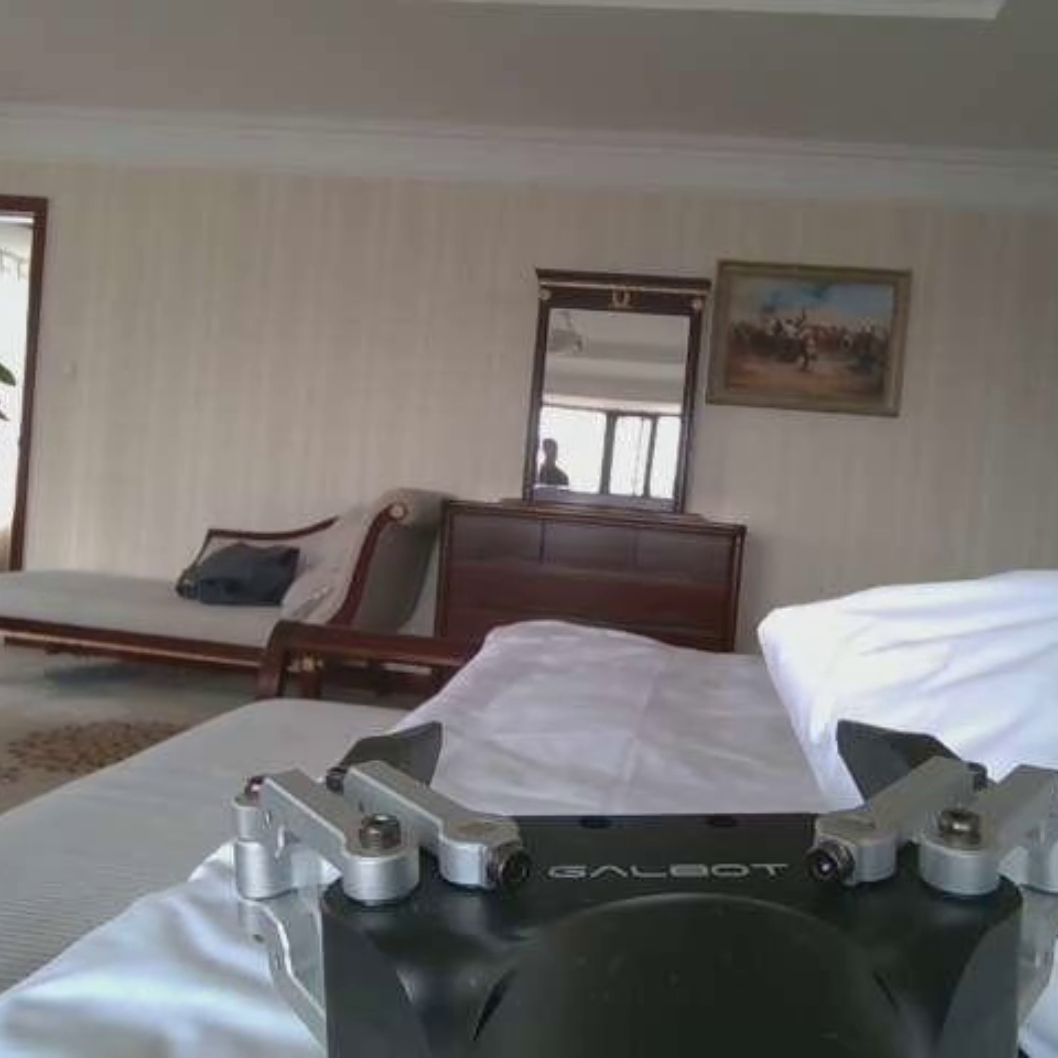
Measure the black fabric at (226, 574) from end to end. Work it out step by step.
Real size: about 44.6 cm
Opposite edges: (181, 574), (294, 574)
Size in the image = 294 - 181 = 113 px
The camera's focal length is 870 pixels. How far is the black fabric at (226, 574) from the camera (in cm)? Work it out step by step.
Depth = focal length * real size / size in the image = 870 * 44.6 / 113 = 343.4 cm
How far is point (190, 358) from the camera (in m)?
3.931
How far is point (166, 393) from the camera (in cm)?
394.7
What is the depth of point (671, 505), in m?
3.703
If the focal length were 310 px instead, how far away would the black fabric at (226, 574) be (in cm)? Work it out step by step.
Depth = focal length * real size / size in the image = 310 * 44.6 / 113 = 122.4 cm
